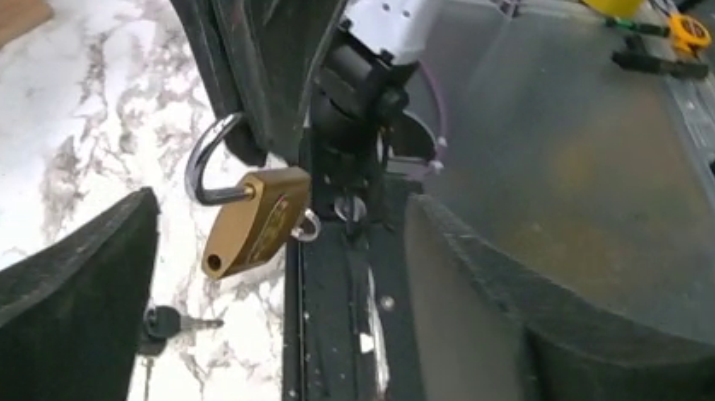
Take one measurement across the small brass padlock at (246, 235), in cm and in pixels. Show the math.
Physical size ≈ 4.2 cm
Endpoints: (217, 279), (293, 168)
Apparent size = √((293 - 217)² + (279 - 168)²) = 135 px
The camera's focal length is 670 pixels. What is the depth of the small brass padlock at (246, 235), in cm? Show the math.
Depth = focal length × physical size / apparent size = 670 × 4.2 / 135 = 20.8 cm
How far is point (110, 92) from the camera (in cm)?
67.1
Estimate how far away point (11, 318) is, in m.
0.079
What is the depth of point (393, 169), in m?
0.687
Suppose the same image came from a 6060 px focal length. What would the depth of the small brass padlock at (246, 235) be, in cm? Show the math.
Depth = focal length × physical size / apparent size = 6060 × 4.2 / 135 = 188.5 cm
